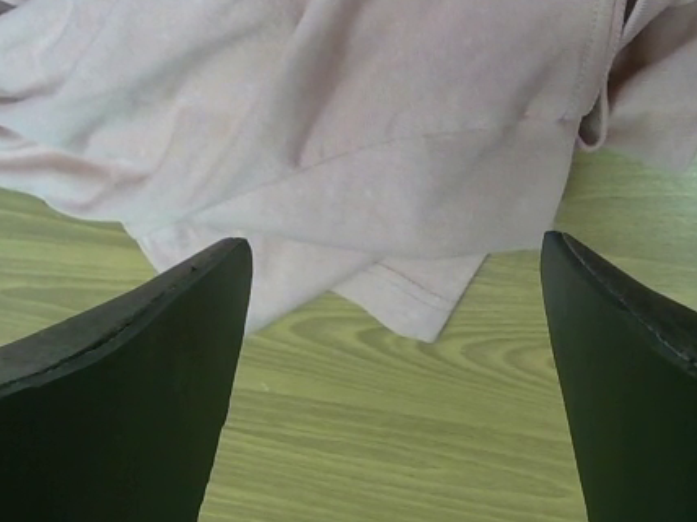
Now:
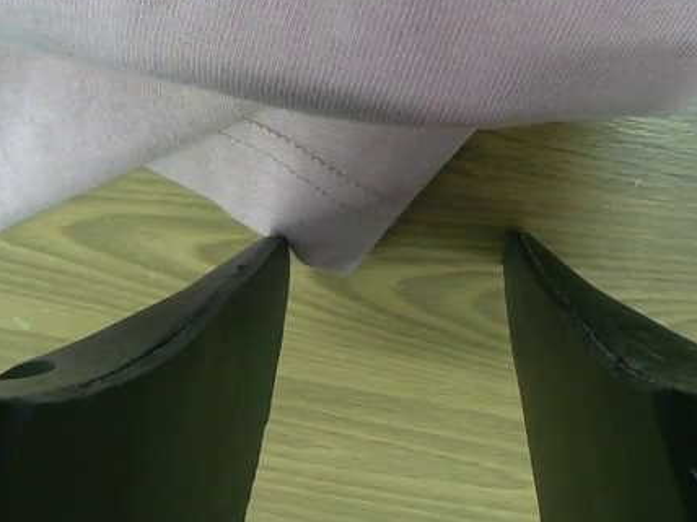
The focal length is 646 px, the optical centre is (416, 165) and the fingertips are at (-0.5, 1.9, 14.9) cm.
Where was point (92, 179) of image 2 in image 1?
[307, 297]
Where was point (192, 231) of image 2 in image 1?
[354, 324]
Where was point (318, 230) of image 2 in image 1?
[414, 317]
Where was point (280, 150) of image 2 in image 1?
[393, 277]
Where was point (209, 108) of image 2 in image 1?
[360, 258]
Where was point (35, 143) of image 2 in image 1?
[284, 281]
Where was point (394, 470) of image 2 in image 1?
[480, 484]
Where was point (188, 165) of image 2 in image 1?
[351, 289]
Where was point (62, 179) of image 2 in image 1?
[295, 297]
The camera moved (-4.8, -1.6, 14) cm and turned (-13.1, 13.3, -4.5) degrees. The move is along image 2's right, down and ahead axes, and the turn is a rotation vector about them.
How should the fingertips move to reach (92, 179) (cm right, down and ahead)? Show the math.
Match in image 1: (307, 297)
Lens distortion: small
Without the rotation = (307, 297) rotated by (13.1, -13.3, 4.5) degrees = (142, 135)
Shift in x = 142 - 92 = 50 px
Pixels from centre = 142 - 416 = -274 px
Depth = (focal length * move right - pixels from centre * move ahead) / shift = (646 * (-4.8) - (-274) * 14) / 50 = (-3100.8 - (-3836)) / 50 = 735.2 / 50 = 14.7 cm
Right of the camera = (x - centre x) * depth / focal length = (92 - 416) * 14.7 / 646 = -7.4 cm
Down from the camera = (y - centre y) * depth / focal length = (179 - 165) * 14.7 / 646 = 0.3 cm
Offset = (right, down, depth) - fingertips = (-7.4, 0.3, 14.7) - (-0.5, 1.9, 14.9) = (-6.9, -1.6, -0.2) cm
Between the fingers? no
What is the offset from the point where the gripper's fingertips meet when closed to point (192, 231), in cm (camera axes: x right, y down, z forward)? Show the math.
Match in image 1: (354, 324)
Lens distortion: small
Without the rotation = (354, 324) rotated by (13.1, -13.3, 4.5) degrees = (193, 165)
Shift in y = 165 - 231 = -66 px
Pixels from centre = 165 - 165 = 0 px
Depth = (focal length * move down - pixels from centre * move ahead) / shift = (646 * (-1.6) - 0 * 14) / (-66) = (-1033.6 - 0) / (-66) = -1033.6 / (-66) = 15.7 cm
Right of the camera = (x - centre x) * depth / focal length = (192 - 416) * 15.7 / 646 = -5.4 cm
Down from the camera = (y - centre y) * depth / focal length = (231 - 165) * 15.7 / 646 = 1.6 cm
Offset = (right, down, depth) - fingertips = (-5.4, 1.6, 15.7) - (-0.5, 1.9, 14.9) = (-4.9, -0.3, 0.8) cm
Between the fingers? maybe
